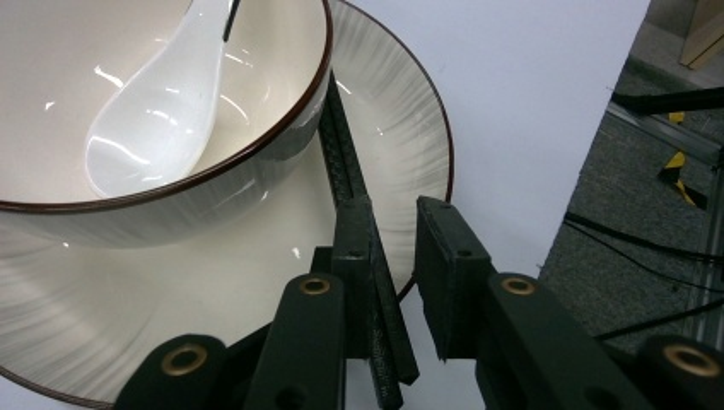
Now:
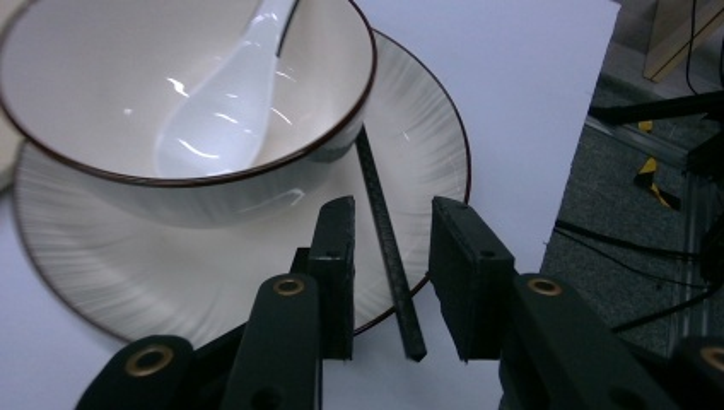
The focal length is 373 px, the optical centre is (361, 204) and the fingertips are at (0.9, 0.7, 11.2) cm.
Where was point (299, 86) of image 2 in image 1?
[256, 71]
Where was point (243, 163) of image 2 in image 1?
[185, 165]
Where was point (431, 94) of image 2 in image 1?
[418, 86]
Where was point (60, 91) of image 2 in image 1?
out of view
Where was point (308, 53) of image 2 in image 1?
[263, 29]
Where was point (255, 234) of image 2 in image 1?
[204, 246]
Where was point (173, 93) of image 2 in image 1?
[106, 81]
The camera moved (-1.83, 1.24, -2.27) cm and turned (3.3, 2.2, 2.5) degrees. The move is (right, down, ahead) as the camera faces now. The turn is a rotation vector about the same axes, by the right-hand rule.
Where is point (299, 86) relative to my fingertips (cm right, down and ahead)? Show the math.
Same point in image 1: (256, 71)
Lens distortion: small
Without the rotation = (256, 71) rotated by (-3.3, -2.2, -2.5) degrees = (237, 98)
Disparity in x = 237 - 299 = -62 px
Pixels from centre = 237 - 361 = -124 px
Depth = (focal length * move right - pixels from centre * move ahead) / disparity = (373 * (-1.83) - (-124) * (-2.27)) / (-62) = (-682.59 - 281.48) / (-62) = -964.07 / (-62) = 15.5 cm
Right of the camera = (x - centre x) * depth / focal length = (299 - 361) * 15.5 / 373 = -2.6 cm
Down from the camera = (y - centre y) * depth / focal length = (86 - 204) * 15.5 / 373 = -4.9 cm
Offset = (right, down, depth) - fingertips = (-2.6, -4.9, 15.5) - (0.9, 0.7, 11.2) = (-3.5, -5.6, 4.3) cm
Between the fingers? no
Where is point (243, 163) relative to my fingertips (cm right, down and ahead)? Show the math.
Same point in image 1: (185, 165)
Lens distortion: small
Without the rotation = (185, 165) rotated by (-3.3, -2.2, -2.5) degrees = (167, 194)
Disparity in x = 167 - 243 = -76 px
Pixels from centre = 167 - 361 = -194 px
Depth = (focal length * move right - pixels from centre * move ahead) / disparity = (373 * (-1.83) - (-194) * (-2.27)) / (-76) = (-682.59 - 440.38) / (-76) = -1122.97 / (-76) = 14.8 cm
Right of the camera = (x - centre x) * depth / focal length = (243 - 361) * 14.8 / 373 = -4.7 cm
Down from the camera = (y - centre y) * depth / focal length = (163 - 204) * 14.8 / 373 = -1.6 cm
Offset = (right, down, depth) - fingertips = (-4.7, -1.6, 14.8) - (0.9, 0.7, 11.2) = (-5.6, -2.3, 3.6) cm
Between the fingers? no
